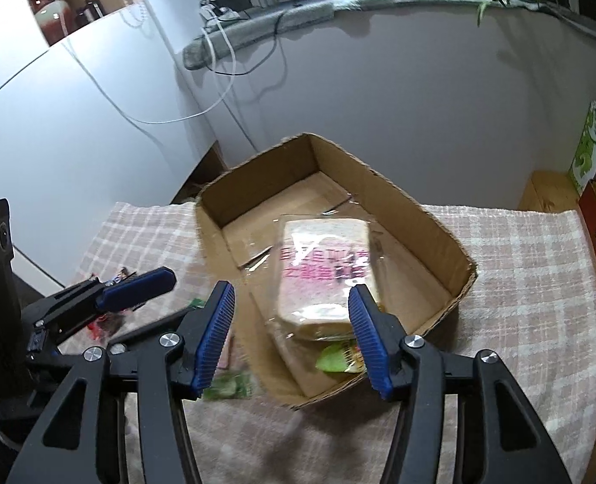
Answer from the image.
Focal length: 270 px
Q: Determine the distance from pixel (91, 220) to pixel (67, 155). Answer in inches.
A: approx. 5.8 in
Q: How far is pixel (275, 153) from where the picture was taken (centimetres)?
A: approx. 31.4 cm
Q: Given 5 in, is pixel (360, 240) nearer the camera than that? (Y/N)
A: N
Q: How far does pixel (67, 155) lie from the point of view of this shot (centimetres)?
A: approx. 36.3 cm
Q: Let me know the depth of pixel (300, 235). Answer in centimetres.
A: approx. 22.8 cm
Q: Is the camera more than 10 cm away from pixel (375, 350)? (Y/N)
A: N
